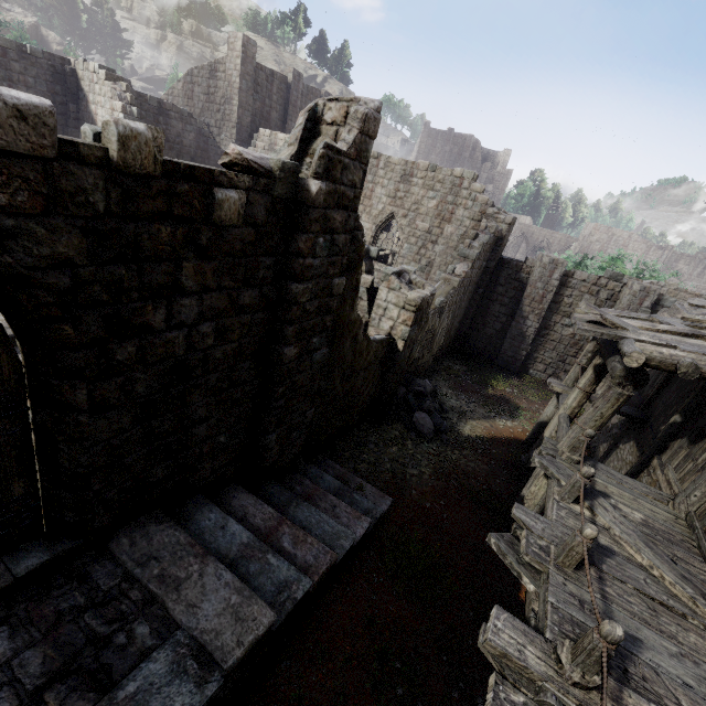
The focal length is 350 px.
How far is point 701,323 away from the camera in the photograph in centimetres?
931

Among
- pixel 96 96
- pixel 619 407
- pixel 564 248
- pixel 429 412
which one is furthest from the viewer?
pixel 564 248

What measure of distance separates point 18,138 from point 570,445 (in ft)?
30.7

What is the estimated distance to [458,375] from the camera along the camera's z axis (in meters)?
17.1

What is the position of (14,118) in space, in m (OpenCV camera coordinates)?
(-2.24, -1.55, 2.34)

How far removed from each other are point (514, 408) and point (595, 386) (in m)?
6.57

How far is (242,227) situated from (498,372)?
1782 centimetres

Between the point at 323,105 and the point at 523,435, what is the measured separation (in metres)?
12.6

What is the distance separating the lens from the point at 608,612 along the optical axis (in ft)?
14.9

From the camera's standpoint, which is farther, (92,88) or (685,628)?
(92,88)

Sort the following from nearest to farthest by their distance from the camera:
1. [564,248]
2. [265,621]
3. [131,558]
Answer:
[265,621]
[131,558]
[564,248]

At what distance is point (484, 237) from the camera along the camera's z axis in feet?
53.3

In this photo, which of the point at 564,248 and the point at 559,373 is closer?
the point at 559,373

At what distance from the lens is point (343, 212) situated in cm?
557

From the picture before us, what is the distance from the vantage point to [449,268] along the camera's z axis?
15.6 meters

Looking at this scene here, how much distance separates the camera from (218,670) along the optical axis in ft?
12.4

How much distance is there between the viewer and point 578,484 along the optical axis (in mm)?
6121

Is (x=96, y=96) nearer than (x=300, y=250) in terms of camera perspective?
No

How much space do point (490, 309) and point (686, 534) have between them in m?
14.7

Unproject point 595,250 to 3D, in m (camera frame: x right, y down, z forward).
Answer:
(40.11, -16.90, 58.47)

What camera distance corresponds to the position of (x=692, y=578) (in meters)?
5.18

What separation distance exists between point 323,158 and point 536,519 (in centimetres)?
640

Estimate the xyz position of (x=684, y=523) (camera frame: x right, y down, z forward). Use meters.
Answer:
(6.14, 3.16, 6.54)
